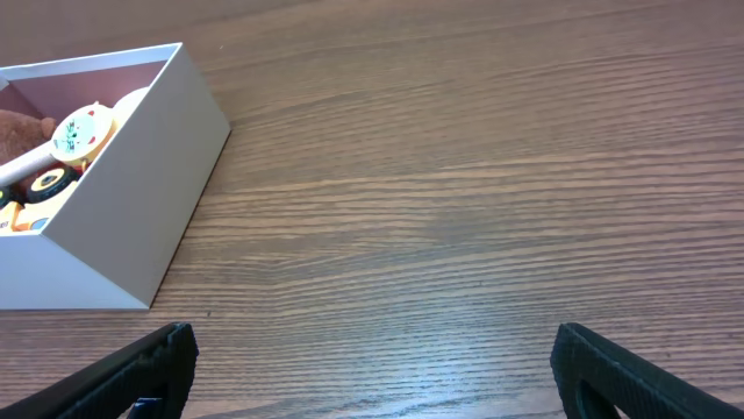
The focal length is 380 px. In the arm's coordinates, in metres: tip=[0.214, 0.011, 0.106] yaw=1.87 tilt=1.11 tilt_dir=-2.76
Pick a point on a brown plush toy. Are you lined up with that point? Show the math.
Brown plush toy: pixel (27, 132)
Spot straight below the gripper: below the picture
Gap right in the picture ≈ -0.296 m
Gap up in the picture ≈ 0.207 m
Picture right, in the arm's axes = (cos(yaw), sin(yaw)) = (cos(1.87), sin(1.87)) = (-0.295, 0.956)
Picture up, in the arm's axes = (-sin(yaw), cos(yaw)) = (-0.956, -0.295)
Move = gap right × picture right + gap up × picture up = -0.296 × (-0.295, 0.956) + 0.207 × (-0.956, -0.295) = (-0.111, -0.344) m
Goal = tip + move = (0.214, 0.011) + (-0.111, -0.344) = (0.103, -0.333) m
Distance to move = √((-0.111)² + (-0.344)²) = 0.361 m
Lined up (within 0.02 m)? 0.361 ≥ 0.02, so no
